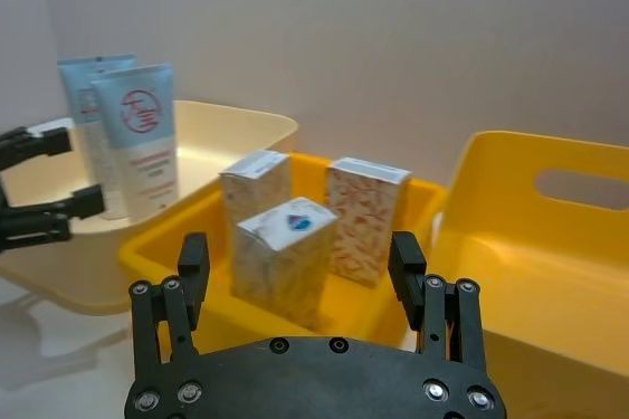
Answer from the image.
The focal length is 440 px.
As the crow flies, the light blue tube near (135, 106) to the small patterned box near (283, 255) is 20.7 cm.
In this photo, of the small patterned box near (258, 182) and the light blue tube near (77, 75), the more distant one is the light blue tube.
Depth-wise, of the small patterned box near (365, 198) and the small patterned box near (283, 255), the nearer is the small patterned box near (283, 255).
